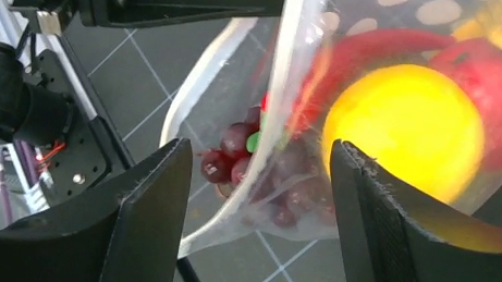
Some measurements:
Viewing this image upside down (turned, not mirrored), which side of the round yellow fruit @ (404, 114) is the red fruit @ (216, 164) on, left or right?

Right.

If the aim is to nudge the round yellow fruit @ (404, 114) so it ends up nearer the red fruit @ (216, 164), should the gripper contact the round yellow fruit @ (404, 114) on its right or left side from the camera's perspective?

Right.

